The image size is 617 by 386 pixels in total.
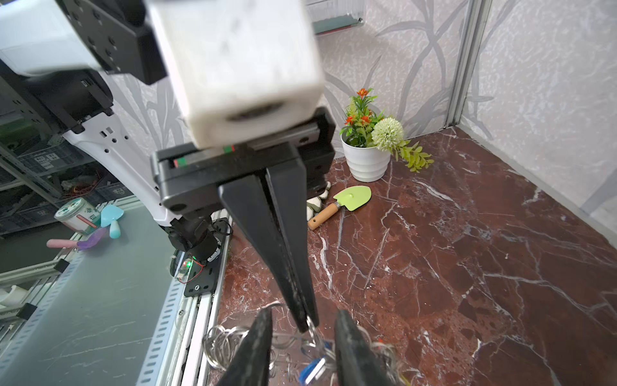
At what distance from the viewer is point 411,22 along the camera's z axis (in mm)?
554

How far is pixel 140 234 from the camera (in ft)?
2.152

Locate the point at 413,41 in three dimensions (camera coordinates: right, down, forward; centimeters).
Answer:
(30.2, -38.4, 58.1)

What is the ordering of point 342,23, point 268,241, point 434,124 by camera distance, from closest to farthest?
1. point 268,241
2. point 342,23
3. point 434,124

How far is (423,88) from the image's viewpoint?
0.661 metres

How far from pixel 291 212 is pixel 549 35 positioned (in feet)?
2.127

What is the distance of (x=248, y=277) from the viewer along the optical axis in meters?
0.476

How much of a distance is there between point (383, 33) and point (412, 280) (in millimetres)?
565

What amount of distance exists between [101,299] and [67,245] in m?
0.295

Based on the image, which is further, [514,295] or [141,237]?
[141,237]

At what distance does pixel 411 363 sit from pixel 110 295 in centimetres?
65.9

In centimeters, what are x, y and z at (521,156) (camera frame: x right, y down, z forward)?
(53.8, -8.7, 52.7)

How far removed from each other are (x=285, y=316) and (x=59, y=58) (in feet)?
1.398

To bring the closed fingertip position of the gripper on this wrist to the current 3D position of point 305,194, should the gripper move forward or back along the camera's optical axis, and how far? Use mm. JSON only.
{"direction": "forward", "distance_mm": 19}

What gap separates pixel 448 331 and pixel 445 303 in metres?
0.039

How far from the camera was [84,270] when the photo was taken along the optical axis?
1.988 ft

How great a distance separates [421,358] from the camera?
1.042ft

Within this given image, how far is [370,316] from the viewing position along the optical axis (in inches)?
14.56

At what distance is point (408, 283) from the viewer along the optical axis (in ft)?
1.283

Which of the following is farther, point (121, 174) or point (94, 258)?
point (94, 258)

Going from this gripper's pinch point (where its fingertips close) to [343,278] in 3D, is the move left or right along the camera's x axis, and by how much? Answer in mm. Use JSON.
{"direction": "right", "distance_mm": 85}

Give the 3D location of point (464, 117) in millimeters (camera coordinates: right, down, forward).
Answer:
(512, -226, 675)

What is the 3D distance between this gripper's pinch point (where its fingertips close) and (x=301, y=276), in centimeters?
1.9

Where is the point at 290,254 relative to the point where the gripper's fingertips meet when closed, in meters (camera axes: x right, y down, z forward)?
(-0.004, -0.022, 0.015)

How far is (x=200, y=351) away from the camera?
394mm

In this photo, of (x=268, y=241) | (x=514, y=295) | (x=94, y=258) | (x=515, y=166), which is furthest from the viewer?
(x=94, y=258)

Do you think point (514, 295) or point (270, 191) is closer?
point (270, 191)
